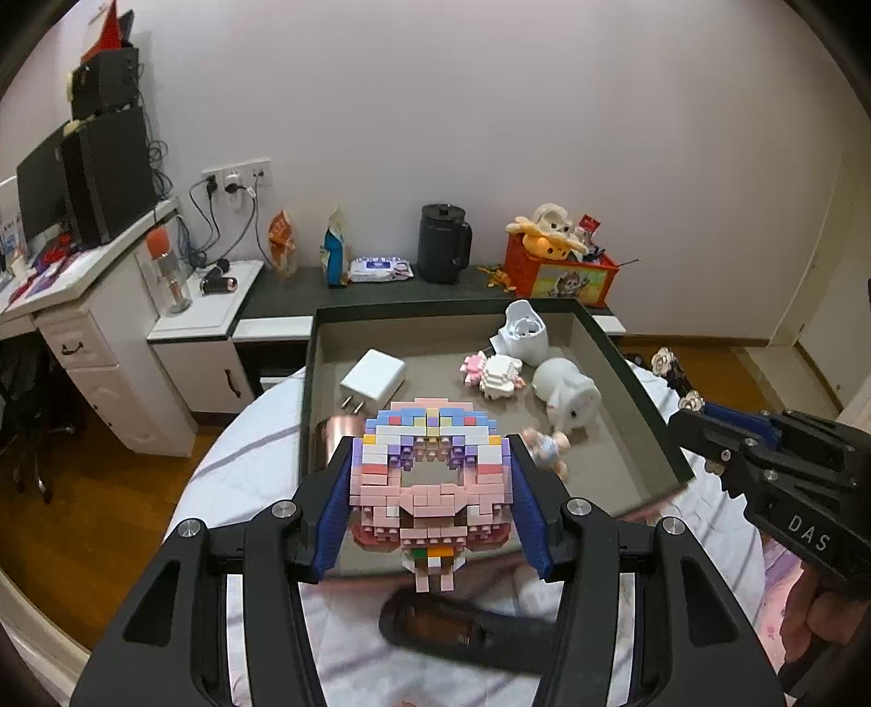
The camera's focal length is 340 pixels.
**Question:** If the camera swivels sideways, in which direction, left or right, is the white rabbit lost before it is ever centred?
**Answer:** Left.

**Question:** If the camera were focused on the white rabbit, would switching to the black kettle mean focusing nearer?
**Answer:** No.

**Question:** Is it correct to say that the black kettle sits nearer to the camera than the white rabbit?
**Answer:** No.

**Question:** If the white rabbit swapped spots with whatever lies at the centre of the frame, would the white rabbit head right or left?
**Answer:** Left.

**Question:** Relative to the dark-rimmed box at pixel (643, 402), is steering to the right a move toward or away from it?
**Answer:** Toward.

